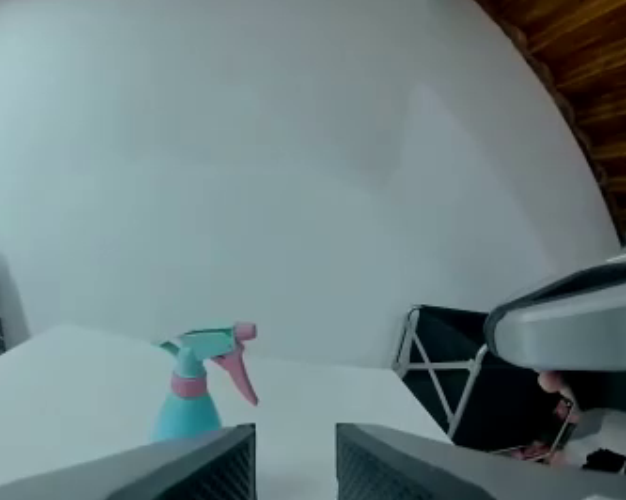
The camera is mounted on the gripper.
Q1. Distance of the surface at (344,301) from the lens?
(a) 0.86 m
(b) 1.79 m
(c) 1.24 m
A1. (c)

Q2. Distance of the surface at (213,217) from the lens?
(a) 1.67 m
(b) 1.17 m
A2. (b)

Q3. Distance of the surface at (540,245) from the lens?
(a) 1.40 m
(b) 5.53 m
(c) 11.02 m
(d) 2.78 m
A3. (a)

Q4. Distance of the surface at (538,218) from the lens?
(a) 2.38 m
(b) 1.38 m
A4. (b)

Q5. Distance of the surface at (499,277) from the lens?
(a) 1.36 m
(b) 2.51 m
(c) 0.39 m
(d) 0.73 m
A5. (a)

Q6. Distance of the surface at (467,290) from the lens?
(a) 0.66 m
(b) 1.33 m
A6. (b)

Q7. Now find how far the surface at (540,245) is from the surface at (538,218).
(a) 0.15 m
(b) 0.08 m
A7. (a)

